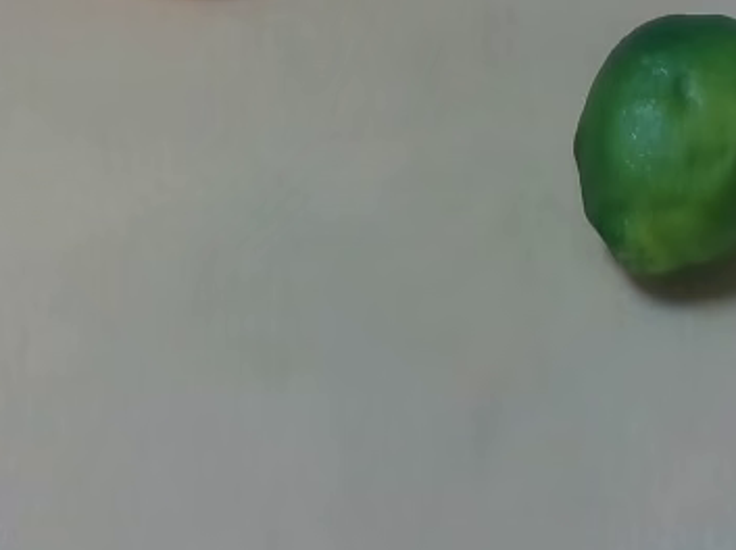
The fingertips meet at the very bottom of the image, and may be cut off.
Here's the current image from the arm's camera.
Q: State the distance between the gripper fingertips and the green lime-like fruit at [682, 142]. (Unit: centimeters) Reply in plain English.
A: The distance from the fingertips to the green lime-like fruit at [682, 142] is 25.1 cm.
